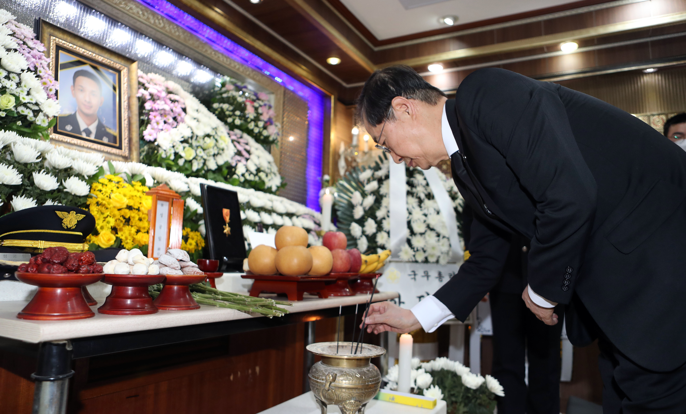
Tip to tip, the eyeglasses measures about 0.6 ft.
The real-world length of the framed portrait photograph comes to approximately 1.8 ft.
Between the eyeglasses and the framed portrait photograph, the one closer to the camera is the eyeglasses.
